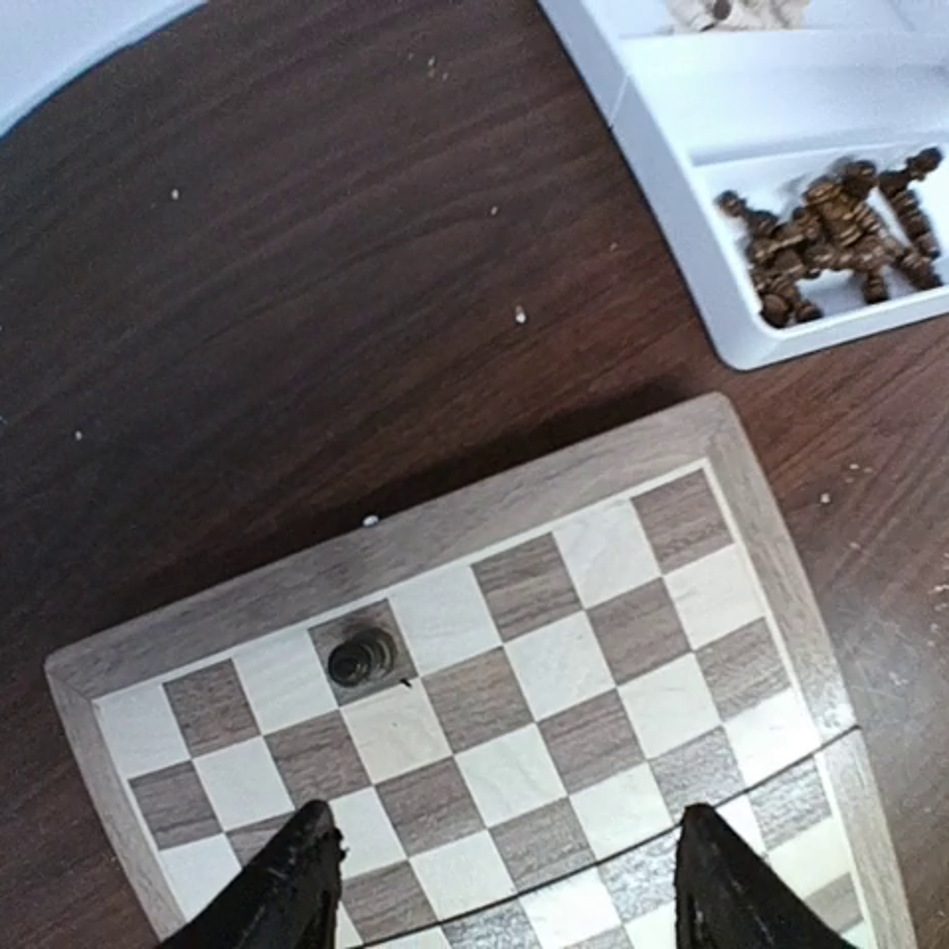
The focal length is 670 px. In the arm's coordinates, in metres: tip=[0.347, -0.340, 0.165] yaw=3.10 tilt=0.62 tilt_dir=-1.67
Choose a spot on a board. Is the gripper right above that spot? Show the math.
Board: pixel (600, 621)
Going straight down, the gripper lands at: (493, 721)
Error right in the image ≈ 0.037 m
Error up in the image ≈ 0.035 m
Image right, in the arm's axes = (cos(yaw), sin(yaw)) = (cos(3.10), sin(3.10)) = (-0.999, 0.042)
Image up, in the arm's axes = (-sin(yaw), cos(yaw)) = (-0.042, -0.999)
Move = error right × image right + error up × image up = 0.037 × (-0.999, 0.042) + 0.035 × (-0.042, -0.999) = (-0.038, -0.033) m
New position = tip + move = (0.347, -0.340) + (-0.038, -0.033) = (0.309, -0.373) m
Length of the move = √((-0.038)² + (-0.033)²) = 0.050 m
Lined up (within 0.02 m)? 0.050 ≥ 0.02, so no
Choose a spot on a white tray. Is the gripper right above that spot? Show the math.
White tray: pixel (710, 113)
Going straight down, the gripper lands at: (493, 721)
Error right in the image ≈ 0.106 m
Error up in the image ≈ 0.280 m
Image right, in the arm's axes = (cos(yaw), sin(yaw)) = (cos(3.10), sin(3.10)) = (-0.999, 0.042)
Image up, in the arm's axes = (-sin(yaw), cos(yaw)) = (-0.042, -0.999)
Move = error right × image right + error up × image up = 0.106 × (-0.999, 0.042) + 0.280 × (-0.042, -0.999) = (-0.118, -0.275) m
New position = tip + move = (0.347, -0.340) + (-0.118, -0.275) = (0.229, -0.615) m
Length of the move = √((-0.118)² + (-0.275)²) = 0.299 m
Lined up (within 0.02 m)? 0.299 ≥ 0.02, so no
